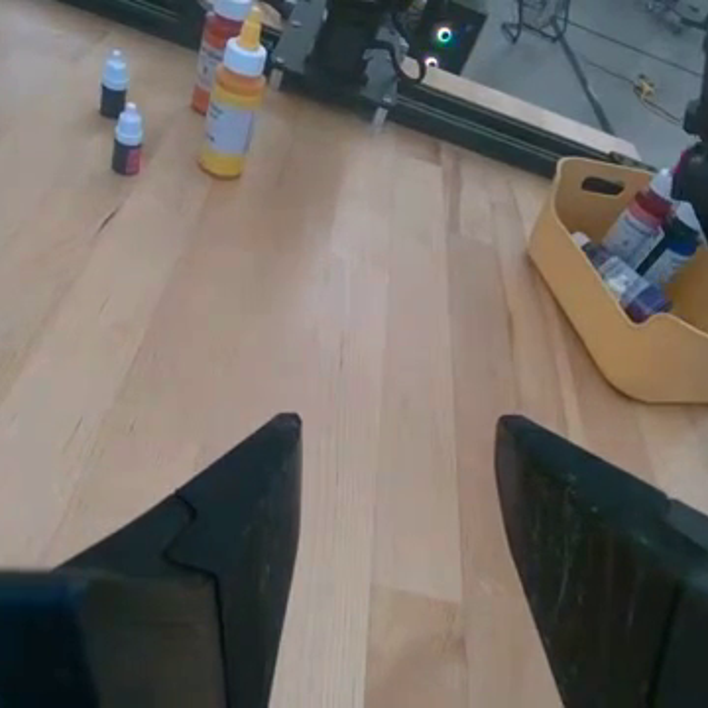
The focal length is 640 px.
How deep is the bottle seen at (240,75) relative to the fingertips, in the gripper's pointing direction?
0.358 meters
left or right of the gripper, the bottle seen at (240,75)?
Left
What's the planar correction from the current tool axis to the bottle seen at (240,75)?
0.072 meters to the left, then 0.077 meters up
